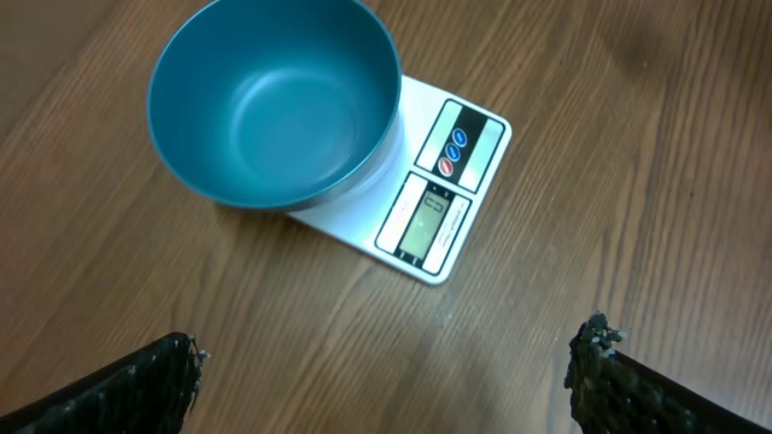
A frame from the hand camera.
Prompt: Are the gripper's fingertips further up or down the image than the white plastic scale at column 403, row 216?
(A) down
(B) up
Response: (A)

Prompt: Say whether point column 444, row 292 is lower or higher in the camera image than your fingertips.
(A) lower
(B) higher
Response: (B)

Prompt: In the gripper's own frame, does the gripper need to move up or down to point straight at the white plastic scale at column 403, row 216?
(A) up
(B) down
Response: (B)

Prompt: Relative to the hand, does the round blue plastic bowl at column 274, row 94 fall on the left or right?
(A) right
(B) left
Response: (B)

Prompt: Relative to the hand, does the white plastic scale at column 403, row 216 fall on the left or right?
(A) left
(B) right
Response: (B)

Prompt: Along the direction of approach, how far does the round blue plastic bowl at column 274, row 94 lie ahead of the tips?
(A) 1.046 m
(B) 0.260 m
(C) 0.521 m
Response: (B)

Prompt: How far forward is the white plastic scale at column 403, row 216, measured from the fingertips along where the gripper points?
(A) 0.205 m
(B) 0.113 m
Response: (A)

